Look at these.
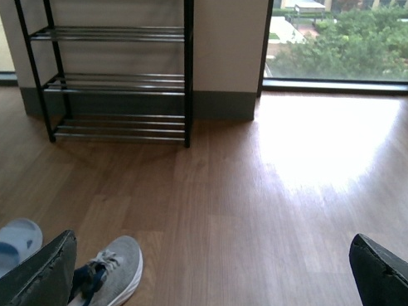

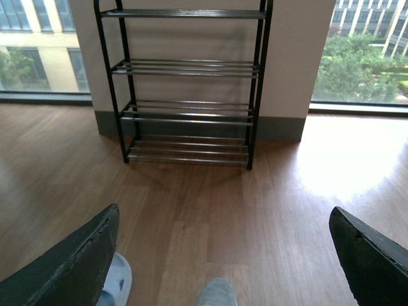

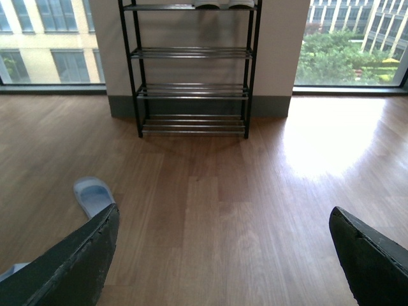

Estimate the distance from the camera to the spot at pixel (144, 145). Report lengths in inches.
43.4 in

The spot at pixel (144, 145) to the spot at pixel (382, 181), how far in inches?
36.7 in

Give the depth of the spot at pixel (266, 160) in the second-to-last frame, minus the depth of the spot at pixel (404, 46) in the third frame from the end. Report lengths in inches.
-24.3 in

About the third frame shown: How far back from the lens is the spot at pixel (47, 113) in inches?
53.7 in

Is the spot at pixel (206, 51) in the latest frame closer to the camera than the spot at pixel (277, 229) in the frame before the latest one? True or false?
False

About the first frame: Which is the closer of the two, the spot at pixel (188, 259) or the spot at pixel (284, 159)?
The spot at pixel (188, 259)

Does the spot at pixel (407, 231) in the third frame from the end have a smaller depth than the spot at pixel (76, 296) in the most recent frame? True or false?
False

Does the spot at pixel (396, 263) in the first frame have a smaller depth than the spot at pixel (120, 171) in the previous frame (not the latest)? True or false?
True

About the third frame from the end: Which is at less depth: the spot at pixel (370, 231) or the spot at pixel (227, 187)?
The spot at pixel (370, 231)

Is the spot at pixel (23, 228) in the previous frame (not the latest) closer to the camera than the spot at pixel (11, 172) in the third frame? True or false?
True

